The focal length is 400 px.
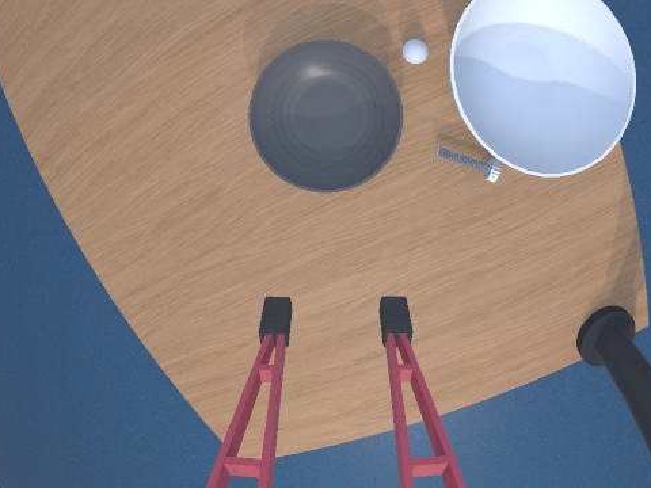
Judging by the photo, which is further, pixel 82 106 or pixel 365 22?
pixel 82 106

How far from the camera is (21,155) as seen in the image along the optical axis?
118.8 cm

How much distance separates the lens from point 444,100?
38.7 centimetres

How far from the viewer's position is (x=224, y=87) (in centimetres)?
41.0

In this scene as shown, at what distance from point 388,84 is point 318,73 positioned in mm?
76

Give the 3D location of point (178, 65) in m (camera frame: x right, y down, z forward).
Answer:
(-0.167, -0.201, 0.406)

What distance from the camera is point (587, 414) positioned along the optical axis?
1.279 m

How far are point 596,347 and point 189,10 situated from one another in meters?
0.648

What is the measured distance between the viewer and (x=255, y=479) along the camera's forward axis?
1628 millimetres

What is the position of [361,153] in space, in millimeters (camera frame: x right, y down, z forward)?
(37, -93, 406)

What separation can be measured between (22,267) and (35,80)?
1336 mm

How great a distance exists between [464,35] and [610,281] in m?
0.356

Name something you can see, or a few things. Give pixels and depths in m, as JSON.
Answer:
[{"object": "bolt", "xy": [472, 163], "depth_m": 0.391}, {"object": "ball", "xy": [415, 52], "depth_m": 0.351}, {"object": "bowl", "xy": [326, 115], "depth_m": 0.405}]

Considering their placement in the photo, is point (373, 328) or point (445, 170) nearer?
point (445, 170)

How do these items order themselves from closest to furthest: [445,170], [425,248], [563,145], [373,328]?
[563,145] → [445,170] → [425,248] → [373,328]

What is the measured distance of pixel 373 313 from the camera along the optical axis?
487mm

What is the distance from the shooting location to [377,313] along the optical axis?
1.595ft

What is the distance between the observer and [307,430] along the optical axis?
0.578 meters
